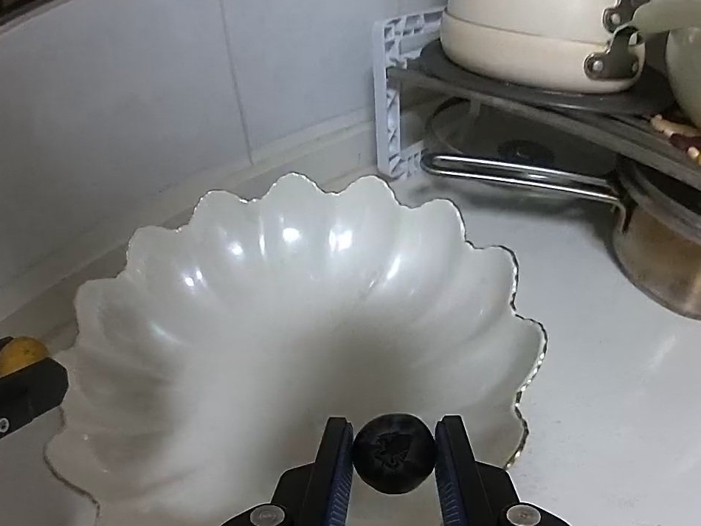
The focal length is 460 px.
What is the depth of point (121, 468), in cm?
20.5
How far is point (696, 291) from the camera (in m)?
0.291
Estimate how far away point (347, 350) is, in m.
0.292
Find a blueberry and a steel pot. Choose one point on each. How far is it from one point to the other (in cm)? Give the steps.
Blueberry: at (392, 447), depth: about 11.2 cm
Steel pot: at (683, 248), depth: about 27.5 cm
Difference across the image: about 22.1 cm
Depth difference = 27.5 - 11.2 = 16.3 cm
Total distance = sqrt(difference across the image^2 + depth difference^2) = sqrt(22.1^2 + 16.3^2) = 27.5 cm
